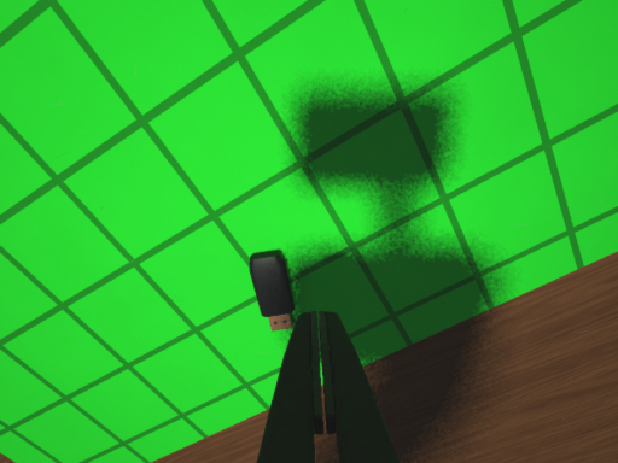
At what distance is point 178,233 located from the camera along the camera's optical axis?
0.530ft

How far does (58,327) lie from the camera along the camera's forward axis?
0.182 metres

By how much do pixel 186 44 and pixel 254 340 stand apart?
15.7cm

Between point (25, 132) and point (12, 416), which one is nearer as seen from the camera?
point (25, 132)

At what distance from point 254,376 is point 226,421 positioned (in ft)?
0.151

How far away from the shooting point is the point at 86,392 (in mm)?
202

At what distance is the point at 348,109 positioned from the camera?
141 millimetres

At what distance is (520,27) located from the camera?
0.131 metres

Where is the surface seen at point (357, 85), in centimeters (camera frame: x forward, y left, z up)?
(13.7, -2.1, 6.4)

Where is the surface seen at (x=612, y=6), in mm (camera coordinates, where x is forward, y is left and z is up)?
(129, -125, 93)

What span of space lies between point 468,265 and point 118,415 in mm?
243

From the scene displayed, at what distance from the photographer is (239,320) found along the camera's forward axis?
0.184 meters

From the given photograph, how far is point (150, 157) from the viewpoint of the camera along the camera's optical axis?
0.481 feet

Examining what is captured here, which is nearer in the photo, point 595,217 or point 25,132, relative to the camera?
point 25,132

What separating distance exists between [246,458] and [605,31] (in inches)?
12.66

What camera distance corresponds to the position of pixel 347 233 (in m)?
0.164

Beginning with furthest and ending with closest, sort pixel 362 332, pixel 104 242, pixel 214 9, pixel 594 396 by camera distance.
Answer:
pixel 594 396 → pixel 362 332 → pixel 104 242 → pixel 214 9
